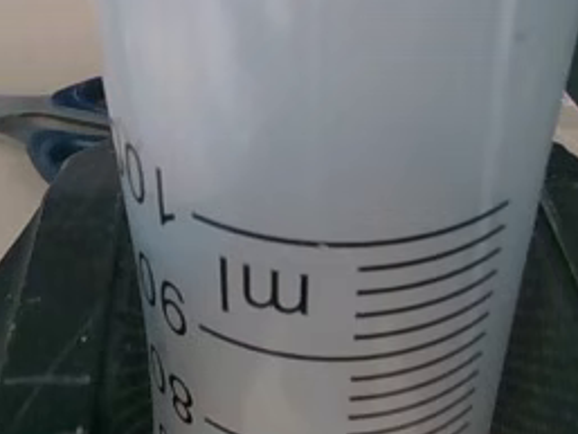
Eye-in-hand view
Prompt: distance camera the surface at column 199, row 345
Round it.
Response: about 3 inches

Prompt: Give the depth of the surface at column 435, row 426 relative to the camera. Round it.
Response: about 3 inches

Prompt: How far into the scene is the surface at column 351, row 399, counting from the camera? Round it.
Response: about 3 inches

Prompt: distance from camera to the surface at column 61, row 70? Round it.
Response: about 14 inches

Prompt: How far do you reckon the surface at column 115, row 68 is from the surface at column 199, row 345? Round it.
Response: about 1 inch

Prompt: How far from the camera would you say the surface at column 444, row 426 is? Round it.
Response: about 3 inches

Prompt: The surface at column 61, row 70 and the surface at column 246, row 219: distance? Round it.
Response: about 13 inches

